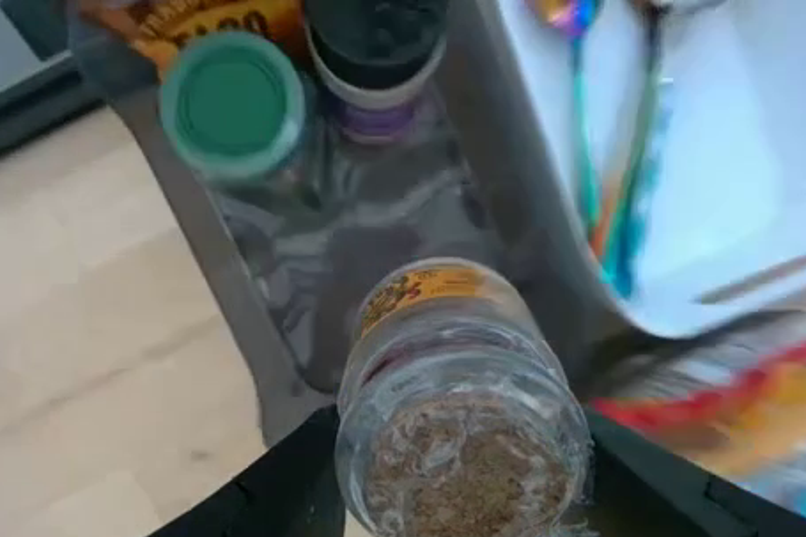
What's the actual width across the green-capped bottle at pixel (231, 107), in millimetres?
46
Tell me the distance from the viewpoint to the green-capped bottle at pixel (231, 107). (Unit: millimetres)
177
